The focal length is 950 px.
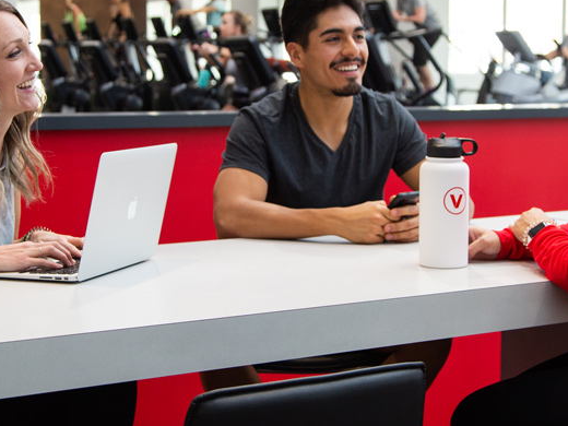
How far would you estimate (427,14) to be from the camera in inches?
323

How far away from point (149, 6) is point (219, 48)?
7686mm

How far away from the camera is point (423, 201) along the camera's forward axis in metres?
1.48

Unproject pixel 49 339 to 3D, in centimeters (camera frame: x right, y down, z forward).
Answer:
(-26, 14, 105)

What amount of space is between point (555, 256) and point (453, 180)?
19 cm

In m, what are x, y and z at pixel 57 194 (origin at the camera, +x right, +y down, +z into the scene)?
(-0.55, -0.04, 2.34)

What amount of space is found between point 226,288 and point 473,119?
5.69 feet

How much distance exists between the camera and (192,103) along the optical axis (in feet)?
23.5

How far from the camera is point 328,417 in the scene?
100cm

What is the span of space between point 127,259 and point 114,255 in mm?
59

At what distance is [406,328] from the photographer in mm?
1273

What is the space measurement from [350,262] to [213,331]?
451mm

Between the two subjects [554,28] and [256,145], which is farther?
[554,28]

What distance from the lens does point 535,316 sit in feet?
4.60

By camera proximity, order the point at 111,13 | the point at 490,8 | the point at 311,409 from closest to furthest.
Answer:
the point at 311,409, the point at 490,8, the point at 111,13

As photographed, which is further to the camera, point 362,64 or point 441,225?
point 362,64

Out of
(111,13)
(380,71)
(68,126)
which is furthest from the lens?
(111,13)

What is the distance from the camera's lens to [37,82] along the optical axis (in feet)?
5.60

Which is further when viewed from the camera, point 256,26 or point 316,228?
point 256,26

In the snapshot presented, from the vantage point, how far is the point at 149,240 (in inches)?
60.4

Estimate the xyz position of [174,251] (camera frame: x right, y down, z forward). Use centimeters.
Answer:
(-19, 7, 166)

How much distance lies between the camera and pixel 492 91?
8.05 m

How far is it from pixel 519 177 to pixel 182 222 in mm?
1121
